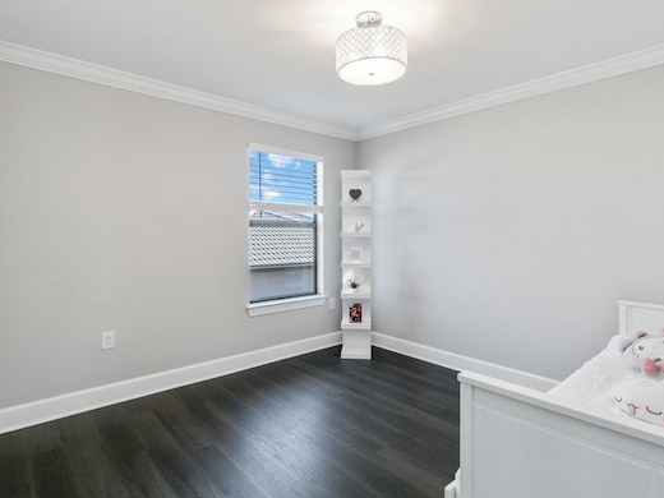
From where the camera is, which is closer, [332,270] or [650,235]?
[650,235]

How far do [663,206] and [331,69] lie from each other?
2.35m

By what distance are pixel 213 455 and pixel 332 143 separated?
311 centimetres

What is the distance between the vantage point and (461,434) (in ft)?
4.39

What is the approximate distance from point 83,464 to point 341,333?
2.61m

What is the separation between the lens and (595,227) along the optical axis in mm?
2598

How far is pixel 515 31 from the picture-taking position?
2106 mm

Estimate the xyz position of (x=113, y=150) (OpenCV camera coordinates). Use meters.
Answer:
(-1.58, -0.72, 2.79)

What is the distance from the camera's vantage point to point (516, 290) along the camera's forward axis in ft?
9.93

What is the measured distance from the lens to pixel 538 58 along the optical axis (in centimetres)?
242

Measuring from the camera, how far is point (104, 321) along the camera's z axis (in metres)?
2.79

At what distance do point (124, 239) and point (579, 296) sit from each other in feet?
11.0

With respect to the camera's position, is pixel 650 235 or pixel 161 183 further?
pixel 161 183

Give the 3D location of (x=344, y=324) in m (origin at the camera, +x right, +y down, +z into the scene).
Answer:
(0.13, 0.75, 3.78)

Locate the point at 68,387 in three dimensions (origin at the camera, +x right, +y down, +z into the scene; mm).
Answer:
(-1789, 941, 2665)

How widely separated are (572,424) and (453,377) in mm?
2247

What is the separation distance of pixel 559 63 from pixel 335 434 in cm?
286

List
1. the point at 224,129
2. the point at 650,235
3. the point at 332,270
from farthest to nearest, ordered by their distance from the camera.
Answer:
the point at 332,270
the point at 224,129
the point at 650,235

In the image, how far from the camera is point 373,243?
417 centimetres

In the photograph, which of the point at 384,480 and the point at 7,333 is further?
the point at 7,333

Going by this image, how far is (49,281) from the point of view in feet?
8.46

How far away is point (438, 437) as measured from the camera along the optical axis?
2.31m

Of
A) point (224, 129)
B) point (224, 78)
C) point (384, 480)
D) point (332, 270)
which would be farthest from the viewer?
point (332, 270)
